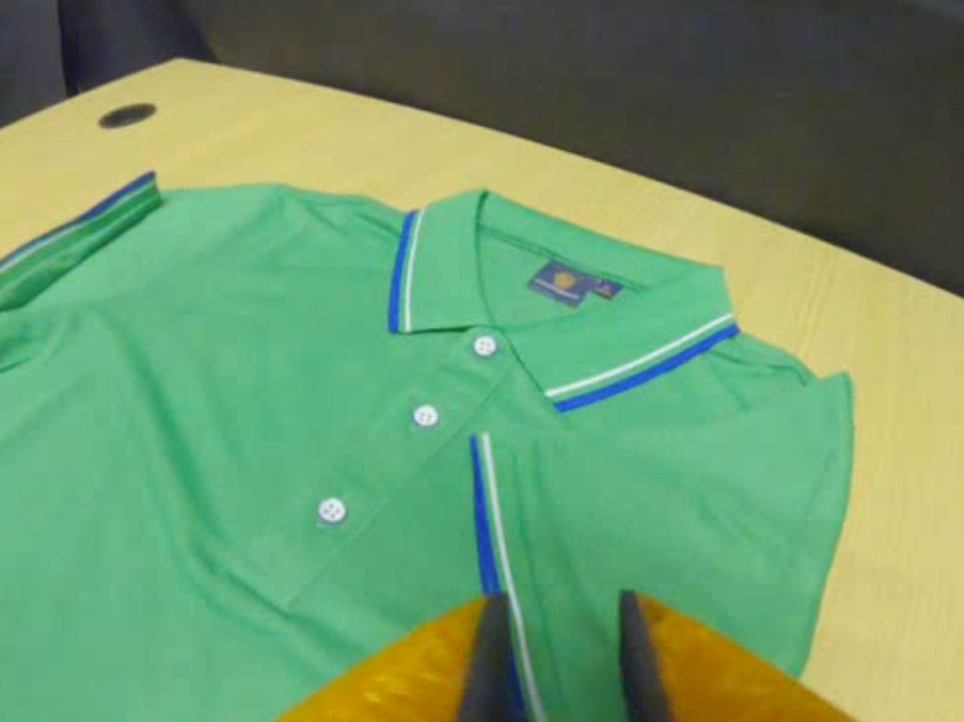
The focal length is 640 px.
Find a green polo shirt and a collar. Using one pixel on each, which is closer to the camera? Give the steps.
Green polo shirt: at (311, 410), depth ≈ 22.2 cm
Collar: at (594, 351), depth ≈ 27.2 cm
Compare the depths: 22.2 < 27.2
Closer to the camera: green polo shirt
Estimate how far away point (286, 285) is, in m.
0.28
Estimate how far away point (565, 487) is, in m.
0.21
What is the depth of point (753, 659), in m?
0.11
